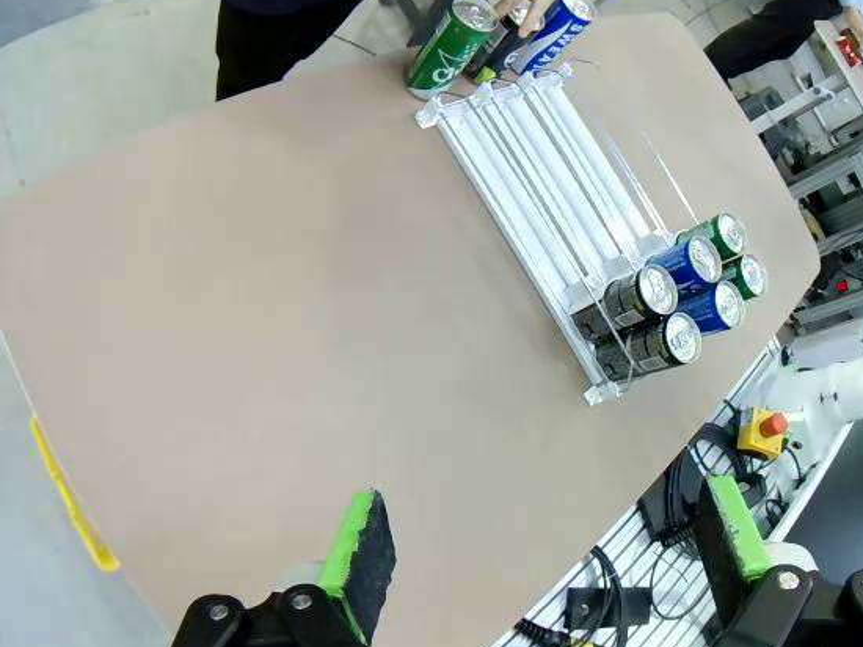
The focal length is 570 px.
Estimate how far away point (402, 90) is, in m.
0.596
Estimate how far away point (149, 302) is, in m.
0.418
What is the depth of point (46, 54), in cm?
109.7
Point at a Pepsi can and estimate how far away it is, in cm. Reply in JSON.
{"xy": [692, 263], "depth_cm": 56.1}
